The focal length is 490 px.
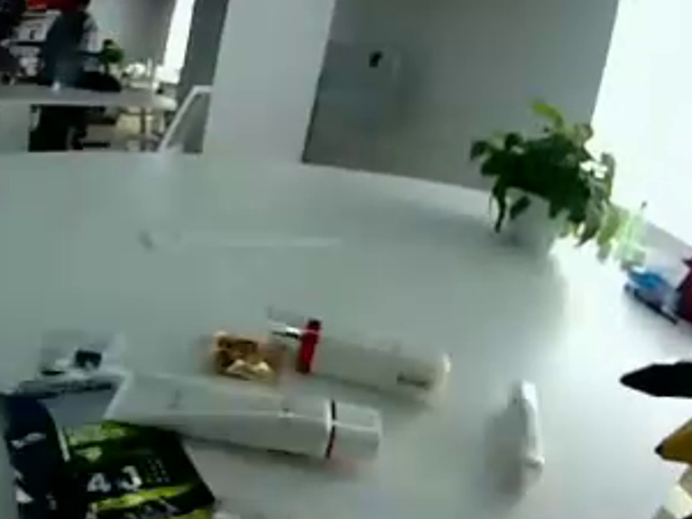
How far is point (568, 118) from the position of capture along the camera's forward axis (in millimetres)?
2492

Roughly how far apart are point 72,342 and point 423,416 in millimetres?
306

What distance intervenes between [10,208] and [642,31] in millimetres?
2874

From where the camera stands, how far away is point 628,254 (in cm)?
149.1

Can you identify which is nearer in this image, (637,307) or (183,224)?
(183,224)

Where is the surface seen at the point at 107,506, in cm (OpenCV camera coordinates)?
(-13.2, 13.7, 22.5)

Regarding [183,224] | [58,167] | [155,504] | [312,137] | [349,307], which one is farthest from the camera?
[312,137]

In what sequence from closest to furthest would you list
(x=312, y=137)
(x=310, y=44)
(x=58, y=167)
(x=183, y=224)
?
(x=183, y=224) < (x=58, y=167) < (x=310, y=44) < (x=312, y=137)

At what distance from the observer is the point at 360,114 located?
357.9 cm

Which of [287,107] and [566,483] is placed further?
[287,107]

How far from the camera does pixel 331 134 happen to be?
384.0 centimetres

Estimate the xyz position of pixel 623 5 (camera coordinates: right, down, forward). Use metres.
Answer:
(1.594, -1.461, 2.158)

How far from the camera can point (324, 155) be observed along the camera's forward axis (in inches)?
154.15

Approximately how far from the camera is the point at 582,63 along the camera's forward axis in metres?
2.383

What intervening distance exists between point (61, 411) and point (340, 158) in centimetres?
364.8

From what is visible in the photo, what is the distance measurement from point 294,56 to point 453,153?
46.81 inches

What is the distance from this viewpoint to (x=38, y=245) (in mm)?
514

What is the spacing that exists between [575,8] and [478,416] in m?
2.818

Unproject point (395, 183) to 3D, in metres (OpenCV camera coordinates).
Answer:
(0.151, -0.230, 1.464)

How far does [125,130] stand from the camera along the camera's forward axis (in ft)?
11.414

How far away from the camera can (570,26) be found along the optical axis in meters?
2.395

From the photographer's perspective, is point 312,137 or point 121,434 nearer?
point 121,434

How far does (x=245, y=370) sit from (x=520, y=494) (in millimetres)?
246
